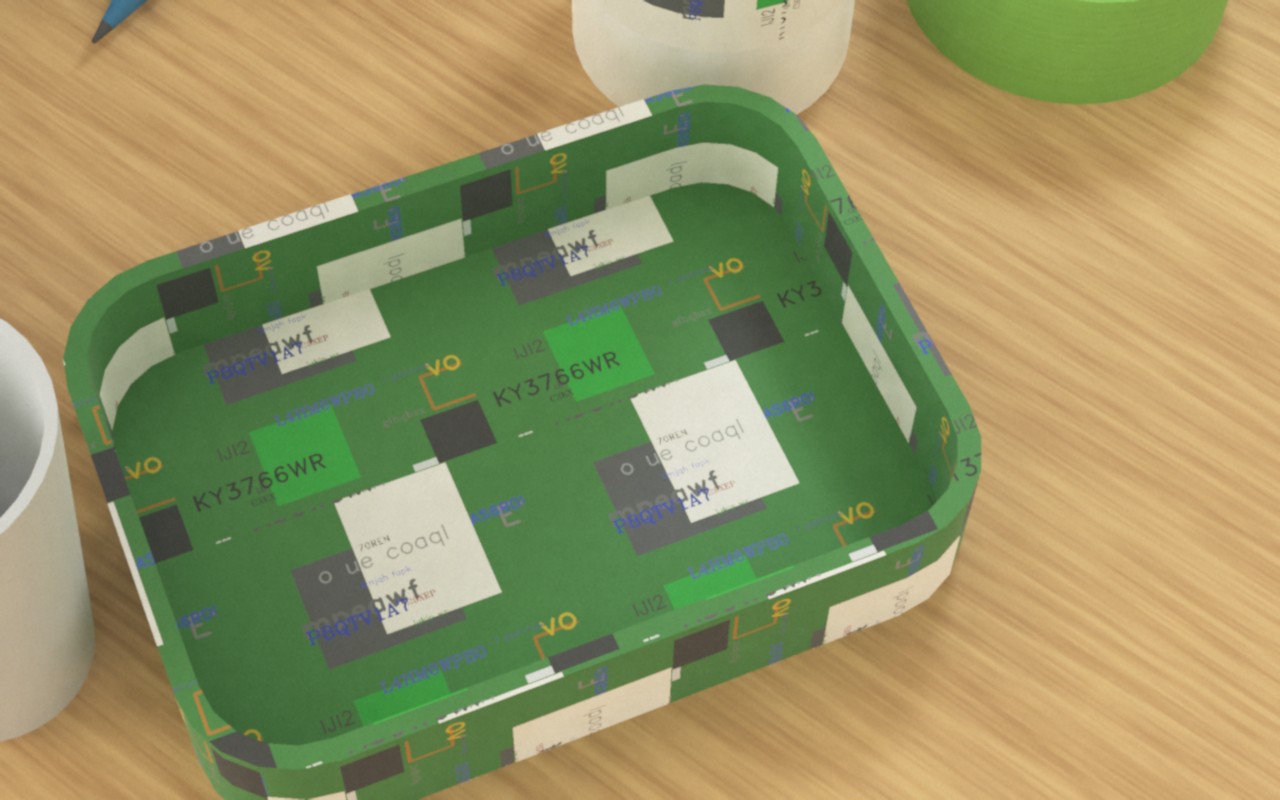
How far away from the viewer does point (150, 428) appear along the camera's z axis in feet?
2.222

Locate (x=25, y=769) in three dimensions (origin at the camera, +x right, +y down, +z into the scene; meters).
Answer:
(-0.161, 0.097, 0.627)

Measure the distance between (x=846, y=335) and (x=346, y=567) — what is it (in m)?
0.160

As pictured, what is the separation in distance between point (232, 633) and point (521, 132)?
0.614 ft

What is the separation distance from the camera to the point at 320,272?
0.686m

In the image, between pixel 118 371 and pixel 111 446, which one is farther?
pixel 118 371

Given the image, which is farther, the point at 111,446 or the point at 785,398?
the point at 785,398

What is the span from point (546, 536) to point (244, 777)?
0.113 meters

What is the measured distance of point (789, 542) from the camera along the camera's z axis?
2.169 ft

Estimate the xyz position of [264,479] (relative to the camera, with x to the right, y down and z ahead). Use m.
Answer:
(-0.105, 0.022, 0.669)

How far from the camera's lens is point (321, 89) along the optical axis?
0.745m

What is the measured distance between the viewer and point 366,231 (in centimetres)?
67.9

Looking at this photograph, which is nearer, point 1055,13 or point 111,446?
point 111,446

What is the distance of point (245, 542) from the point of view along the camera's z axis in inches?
25.94

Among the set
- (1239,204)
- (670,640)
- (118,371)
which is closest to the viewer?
(670,640)

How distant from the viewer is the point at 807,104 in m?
0.742

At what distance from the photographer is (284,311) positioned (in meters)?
0.695

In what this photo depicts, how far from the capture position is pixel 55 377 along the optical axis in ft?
2.262

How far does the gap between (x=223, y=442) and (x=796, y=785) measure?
0.188 m

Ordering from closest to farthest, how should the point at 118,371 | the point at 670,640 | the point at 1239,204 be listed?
the point at 670,640, the point at 118,371, the point at 1239,204

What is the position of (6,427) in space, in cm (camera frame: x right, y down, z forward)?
(-15.8, 0.7, 59.9)

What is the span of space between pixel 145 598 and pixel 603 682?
11.8cm

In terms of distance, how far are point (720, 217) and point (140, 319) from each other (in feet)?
0.570
